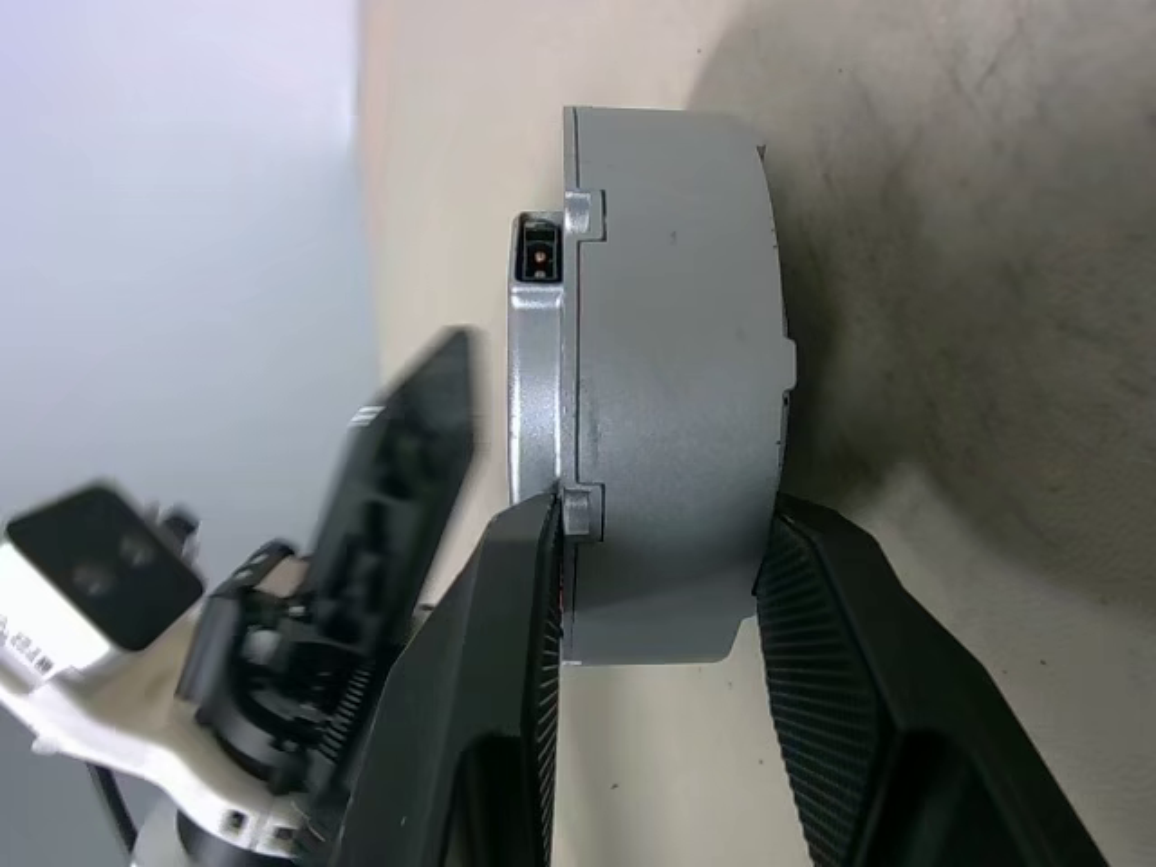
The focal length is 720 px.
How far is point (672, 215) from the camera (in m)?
0.088
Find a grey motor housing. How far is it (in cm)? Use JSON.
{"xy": [652, 351], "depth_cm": 8.2}
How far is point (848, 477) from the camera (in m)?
0.108
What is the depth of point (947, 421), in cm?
9.2
